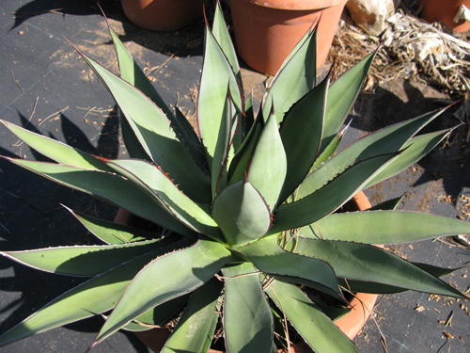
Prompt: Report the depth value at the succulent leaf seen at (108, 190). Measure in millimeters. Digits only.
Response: 488

